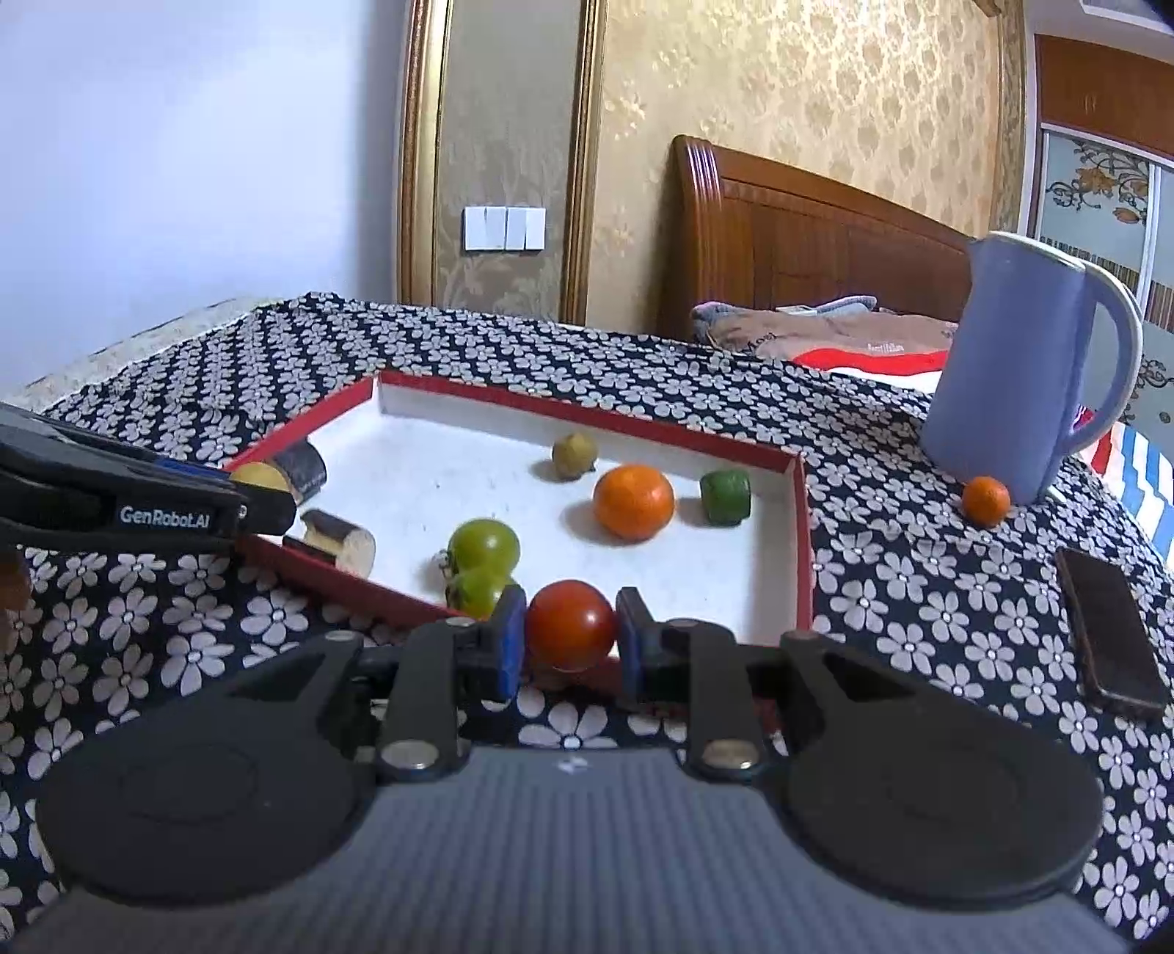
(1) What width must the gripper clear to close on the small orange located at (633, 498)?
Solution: 4.3 cm
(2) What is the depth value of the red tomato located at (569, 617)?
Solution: 13.0 cm
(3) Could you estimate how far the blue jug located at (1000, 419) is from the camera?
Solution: 37.3 cm
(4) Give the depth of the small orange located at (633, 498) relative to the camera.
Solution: 28.9 cm
